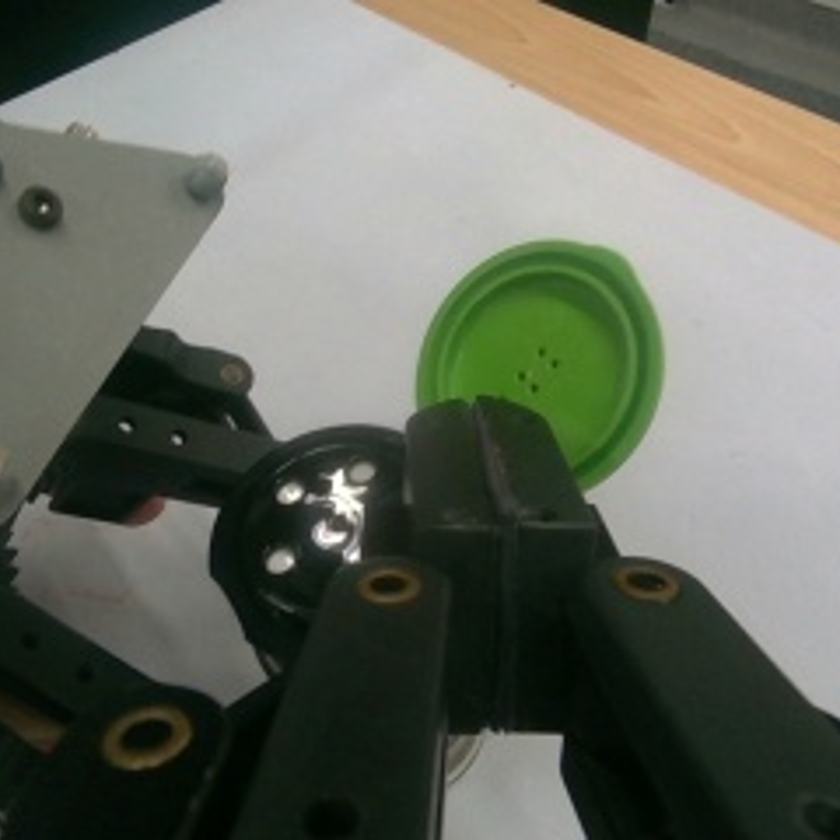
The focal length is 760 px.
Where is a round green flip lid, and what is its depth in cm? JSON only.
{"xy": [561, 341], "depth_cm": 11.9}
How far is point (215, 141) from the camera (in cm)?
36.0
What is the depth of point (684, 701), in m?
0.07
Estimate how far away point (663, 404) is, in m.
0.25
